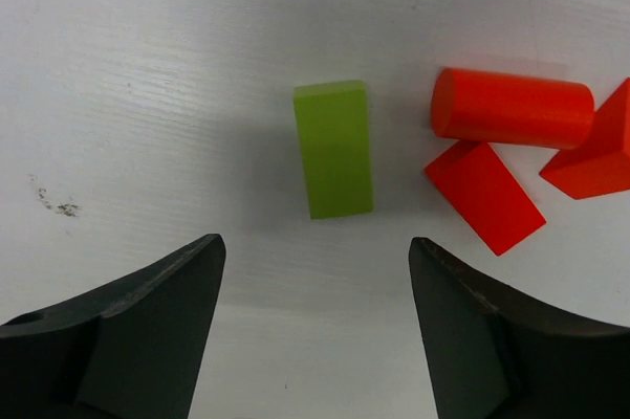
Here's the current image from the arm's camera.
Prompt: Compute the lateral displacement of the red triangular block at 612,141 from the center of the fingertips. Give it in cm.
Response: 10.7 to the right

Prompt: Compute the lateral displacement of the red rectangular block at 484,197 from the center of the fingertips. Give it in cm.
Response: 6.6 to the right

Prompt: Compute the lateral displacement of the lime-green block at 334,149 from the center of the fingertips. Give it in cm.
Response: 0.7 to the right

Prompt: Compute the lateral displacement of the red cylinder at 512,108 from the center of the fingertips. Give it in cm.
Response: 6.5 to the right

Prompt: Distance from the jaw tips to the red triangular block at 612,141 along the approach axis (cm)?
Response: 2.8

